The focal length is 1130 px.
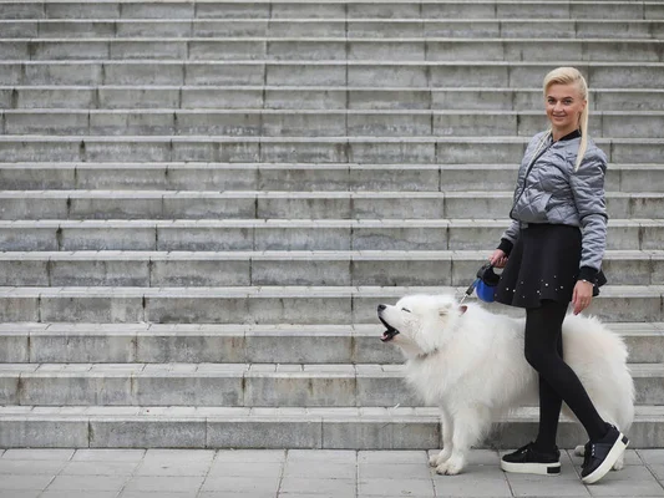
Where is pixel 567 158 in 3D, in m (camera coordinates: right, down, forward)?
(1.30, -0.50, 6.22)

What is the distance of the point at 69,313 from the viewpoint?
8.26 m

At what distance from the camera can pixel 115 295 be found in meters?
8.26

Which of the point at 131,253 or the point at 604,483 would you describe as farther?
the point at 131,253

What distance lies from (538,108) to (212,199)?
3.36 m

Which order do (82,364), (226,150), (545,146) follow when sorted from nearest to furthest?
(545,146)
(82,364)
(226,150)

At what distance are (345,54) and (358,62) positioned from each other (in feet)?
1.29

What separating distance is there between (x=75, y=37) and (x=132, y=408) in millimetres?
5490

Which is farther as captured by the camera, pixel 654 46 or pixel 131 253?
pixel 654 46

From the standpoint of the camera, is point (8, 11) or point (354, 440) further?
point (8, 11)

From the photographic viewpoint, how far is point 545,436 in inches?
261

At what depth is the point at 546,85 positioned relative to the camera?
631cm

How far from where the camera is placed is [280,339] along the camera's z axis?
787 cm

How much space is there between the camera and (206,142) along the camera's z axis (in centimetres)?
999

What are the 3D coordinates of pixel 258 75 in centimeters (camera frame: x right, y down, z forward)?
(-72, -170, 1110)

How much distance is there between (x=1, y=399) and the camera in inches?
295

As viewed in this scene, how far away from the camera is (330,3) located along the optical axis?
40.3 ft

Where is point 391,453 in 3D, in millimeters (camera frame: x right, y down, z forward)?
(375, 1285, 7096)

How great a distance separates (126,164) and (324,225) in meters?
1.95

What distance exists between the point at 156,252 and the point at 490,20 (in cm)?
498

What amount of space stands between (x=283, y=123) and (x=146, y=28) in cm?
240

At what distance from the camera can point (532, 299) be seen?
627cm

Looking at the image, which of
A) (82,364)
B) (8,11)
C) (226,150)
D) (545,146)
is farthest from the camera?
(8,11)
